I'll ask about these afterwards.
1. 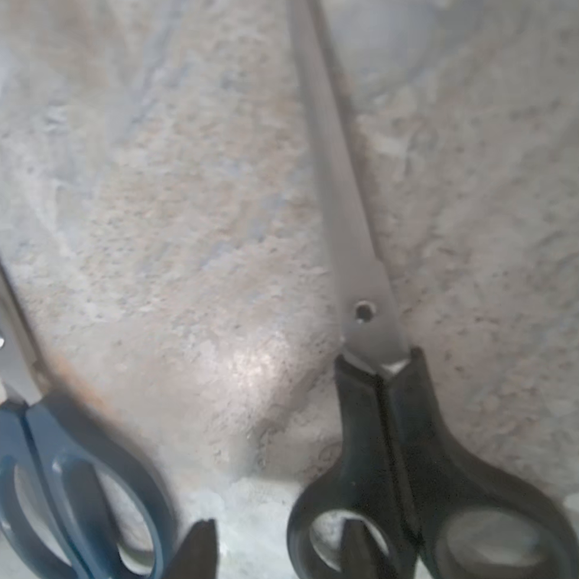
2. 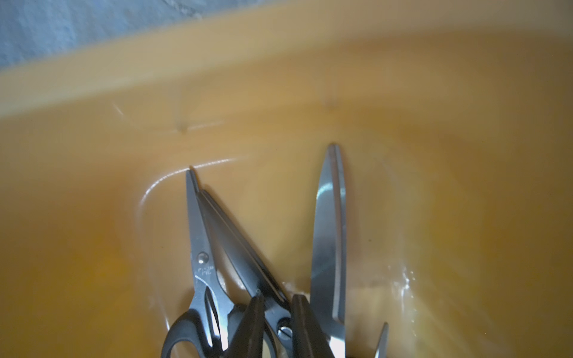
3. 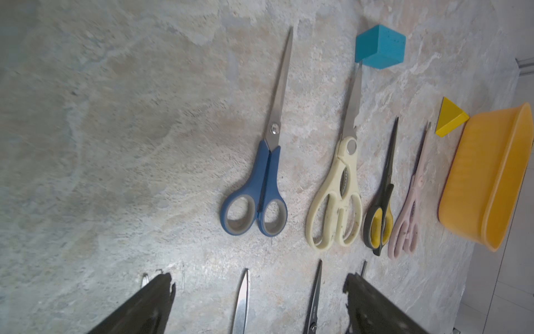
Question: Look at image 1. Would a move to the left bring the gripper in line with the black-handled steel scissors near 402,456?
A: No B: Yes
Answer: A: No

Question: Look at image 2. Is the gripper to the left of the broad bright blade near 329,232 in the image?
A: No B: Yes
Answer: B: Yes

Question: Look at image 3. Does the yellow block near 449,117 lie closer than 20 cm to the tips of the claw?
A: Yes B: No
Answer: B: No

